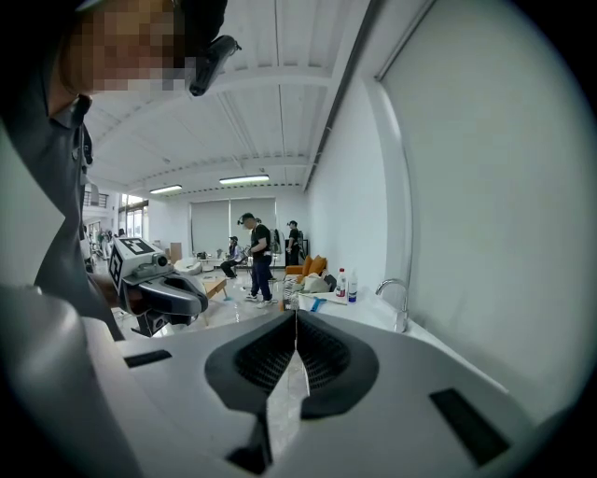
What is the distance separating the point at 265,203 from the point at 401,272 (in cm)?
374.5

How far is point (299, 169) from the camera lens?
123.84 inches

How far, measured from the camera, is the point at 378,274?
0.828 metres

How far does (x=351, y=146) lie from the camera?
1129 millimetres

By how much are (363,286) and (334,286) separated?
0.589 meters

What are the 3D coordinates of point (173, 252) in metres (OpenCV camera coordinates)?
(-4.200, 0.320, 3.860)

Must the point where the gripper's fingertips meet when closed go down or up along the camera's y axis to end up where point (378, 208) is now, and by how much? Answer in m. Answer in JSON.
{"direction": "up", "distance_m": 0.275}

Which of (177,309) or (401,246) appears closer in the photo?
(177,309)

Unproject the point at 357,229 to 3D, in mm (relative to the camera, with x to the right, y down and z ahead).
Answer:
(504, -116, 1127)

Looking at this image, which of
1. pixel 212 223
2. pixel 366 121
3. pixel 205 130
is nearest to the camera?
pixel 366 121

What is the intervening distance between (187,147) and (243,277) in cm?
321.3

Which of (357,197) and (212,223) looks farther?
(212,223)

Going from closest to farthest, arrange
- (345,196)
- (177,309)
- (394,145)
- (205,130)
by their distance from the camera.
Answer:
(177,309), (394,145), (345,196), (205,130)

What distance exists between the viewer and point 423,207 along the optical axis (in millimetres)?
622

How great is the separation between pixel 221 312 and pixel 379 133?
2.776 metres

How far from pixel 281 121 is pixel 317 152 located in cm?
86.6

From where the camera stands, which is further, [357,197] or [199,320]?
[199,320]

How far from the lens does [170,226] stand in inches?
144.05

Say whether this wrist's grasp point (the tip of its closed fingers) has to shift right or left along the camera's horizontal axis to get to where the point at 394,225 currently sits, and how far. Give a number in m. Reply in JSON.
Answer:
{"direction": "right", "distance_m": 0.582}

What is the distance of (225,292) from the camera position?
2230 millimetres

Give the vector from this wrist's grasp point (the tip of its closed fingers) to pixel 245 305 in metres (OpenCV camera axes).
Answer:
(-0.869, 1.009, 2.097)

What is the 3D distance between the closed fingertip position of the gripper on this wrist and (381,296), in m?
0.908

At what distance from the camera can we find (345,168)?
131.4 cm

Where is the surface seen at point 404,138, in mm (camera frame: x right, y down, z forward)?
(698, -683, 667)

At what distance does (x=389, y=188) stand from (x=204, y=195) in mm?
4608

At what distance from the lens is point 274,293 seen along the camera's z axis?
2687 mm

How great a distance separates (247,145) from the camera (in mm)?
2142
